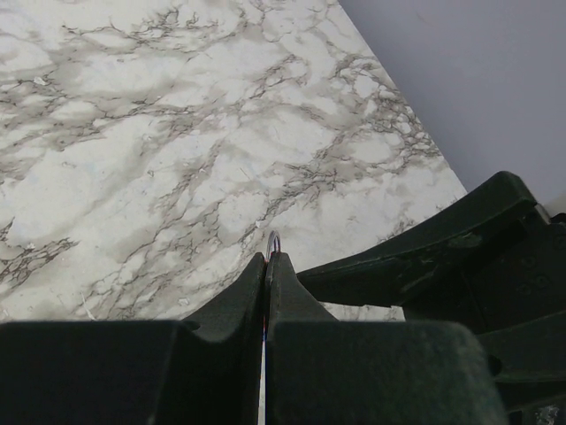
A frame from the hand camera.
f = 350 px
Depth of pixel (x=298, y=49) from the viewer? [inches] It's roughly 21.6 in from the lens.
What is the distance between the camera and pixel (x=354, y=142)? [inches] The depth is 20.7 in.
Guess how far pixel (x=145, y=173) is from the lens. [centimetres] About 38.1 cm.
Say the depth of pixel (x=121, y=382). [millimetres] 30 mm from the camera.
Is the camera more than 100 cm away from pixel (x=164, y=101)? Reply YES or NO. NO
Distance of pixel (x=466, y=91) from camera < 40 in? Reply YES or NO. YES
